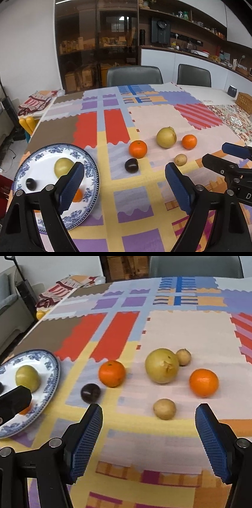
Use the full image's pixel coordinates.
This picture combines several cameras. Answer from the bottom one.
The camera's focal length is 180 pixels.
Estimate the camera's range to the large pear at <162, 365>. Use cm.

24.0 cm.

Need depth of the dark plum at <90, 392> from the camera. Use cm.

24.3 cm.

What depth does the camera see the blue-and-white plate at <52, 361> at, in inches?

12.6 in.

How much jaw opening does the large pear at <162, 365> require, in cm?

4.7 cm.

